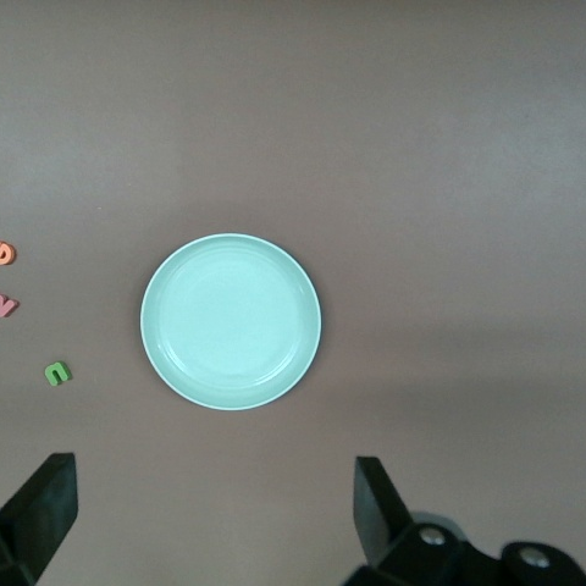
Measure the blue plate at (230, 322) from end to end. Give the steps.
Actual size ≈ 19.8 cm
Edge pixels: (141, 321), (320, 321)
Apparent size = 320 - 141 = 179 px
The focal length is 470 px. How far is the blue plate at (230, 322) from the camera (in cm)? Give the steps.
Depth = focal length * actual size / apparent size = 470 * 19.8 / 179 = 52.0 cm
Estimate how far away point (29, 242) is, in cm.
53.6
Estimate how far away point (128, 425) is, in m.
0.565
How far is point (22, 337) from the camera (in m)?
0.552
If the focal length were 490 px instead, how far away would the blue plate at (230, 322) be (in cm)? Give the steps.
Depth = focal length * actual size / apparent size = 490 * 19.8 / 179 = 54.2 cm
